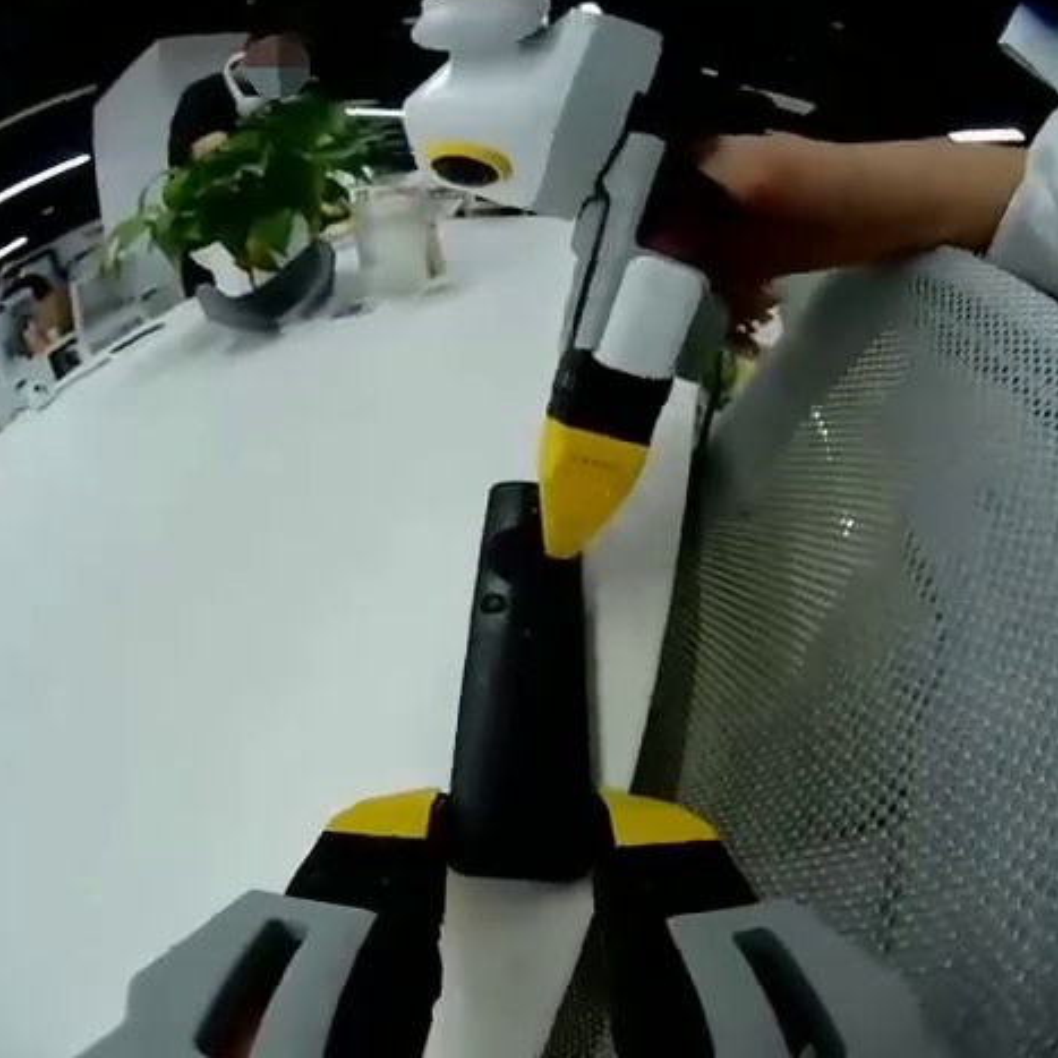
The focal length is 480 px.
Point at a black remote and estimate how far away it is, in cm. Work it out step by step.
Location: (519, 696)
Edges: (462, 677), (586, 687)
Size in pixels = sqrt((586 - 462)**2 + (687 - 677)**2) = 124 px
Real size ~ 3.8 cm
Depth = focal length * real size / size in pixels = 480 * 3.8 / 124 = 14.7 cm
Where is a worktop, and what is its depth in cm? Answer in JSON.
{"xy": [161, 651], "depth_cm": 16.6}
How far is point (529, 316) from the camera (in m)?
0.419
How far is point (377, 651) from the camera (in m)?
0.168
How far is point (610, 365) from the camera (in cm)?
10.3
